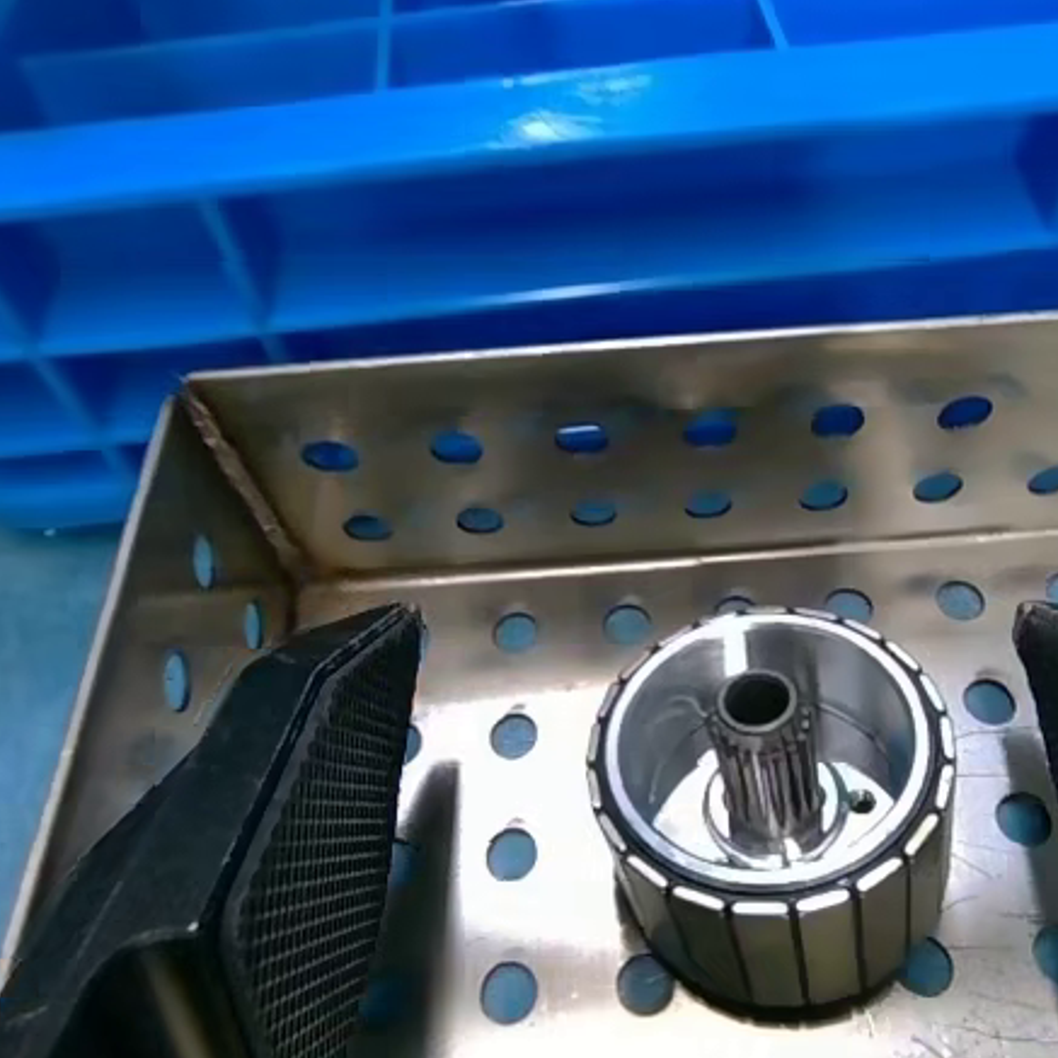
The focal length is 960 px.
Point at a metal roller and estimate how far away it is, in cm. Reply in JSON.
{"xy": [773, 751], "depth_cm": 8.6}
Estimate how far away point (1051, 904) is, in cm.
10.4
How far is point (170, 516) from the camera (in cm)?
10.1
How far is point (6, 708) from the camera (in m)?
0.130
